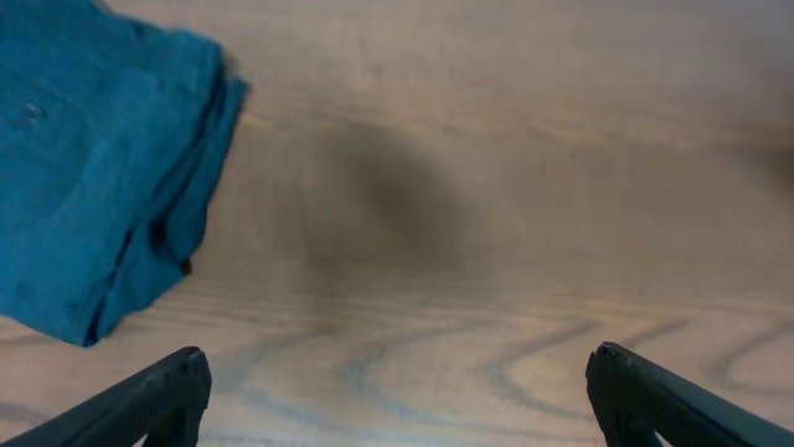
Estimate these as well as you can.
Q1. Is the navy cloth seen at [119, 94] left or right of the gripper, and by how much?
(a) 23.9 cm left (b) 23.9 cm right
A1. a

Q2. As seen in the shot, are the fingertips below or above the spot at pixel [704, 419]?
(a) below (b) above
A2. b

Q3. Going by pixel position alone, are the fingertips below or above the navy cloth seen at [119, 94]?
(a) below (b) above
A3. a

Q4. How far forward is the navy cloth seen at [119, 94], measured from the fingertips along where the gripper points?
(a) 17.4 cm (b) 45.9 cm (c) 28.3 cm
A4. c

